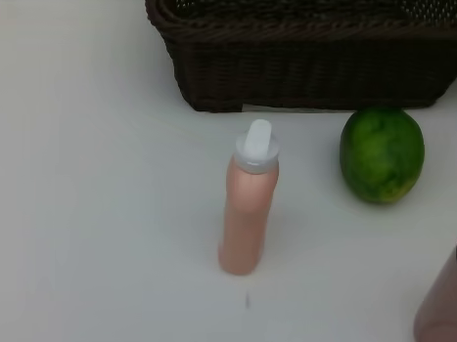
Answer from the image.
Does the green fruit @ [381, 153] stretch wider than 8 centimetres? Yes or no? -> no
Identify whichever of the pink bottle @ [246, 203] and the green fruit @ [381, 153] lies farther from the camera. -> I'd go with the green fruit.
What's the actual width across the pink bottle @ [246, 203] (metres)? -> It measures about 0.029 metres.
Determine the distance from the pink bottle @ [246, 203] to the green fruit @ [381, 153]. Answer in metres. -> My estimate is 0.135 metres.
